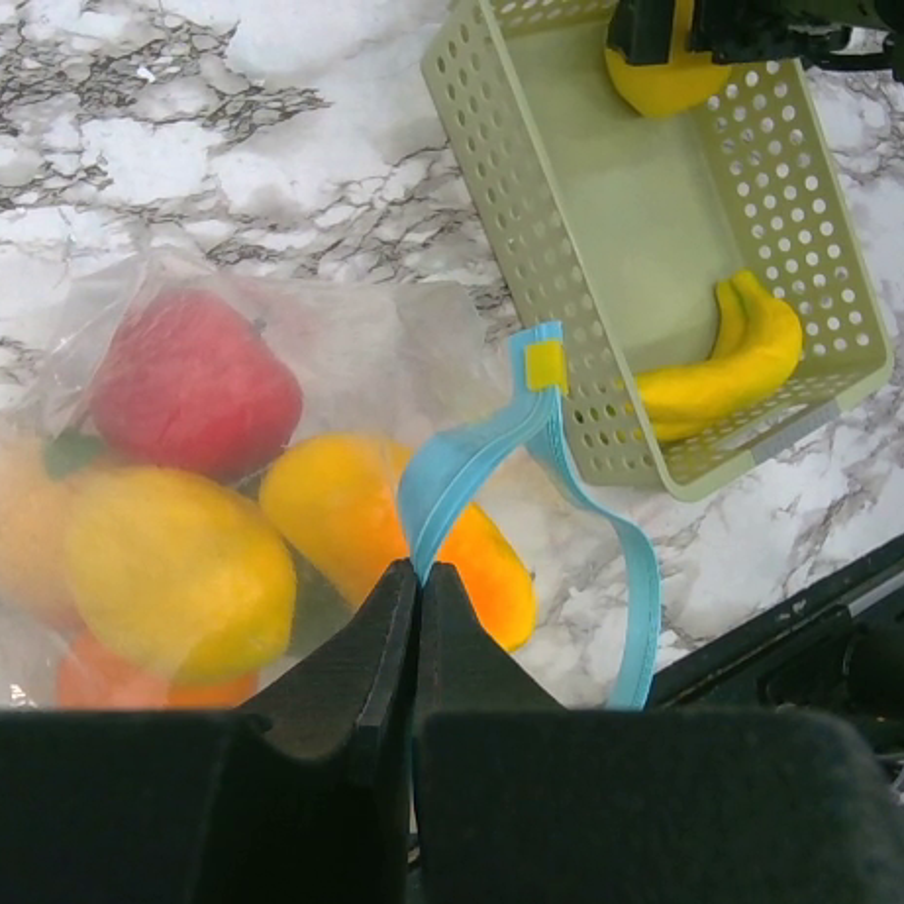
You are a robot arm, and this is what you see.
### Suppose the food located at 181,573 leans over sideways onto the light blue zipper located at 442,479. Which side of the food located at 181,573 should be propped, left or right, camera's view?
Right.

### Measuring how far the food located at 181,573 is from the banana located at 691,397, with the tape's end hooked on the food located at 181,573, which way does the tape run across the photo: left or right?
Right.

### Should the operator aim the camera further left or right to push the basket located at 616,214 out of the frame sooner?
Left.

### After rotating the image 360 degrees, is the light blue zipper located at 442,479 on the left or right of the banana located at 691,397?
Left.

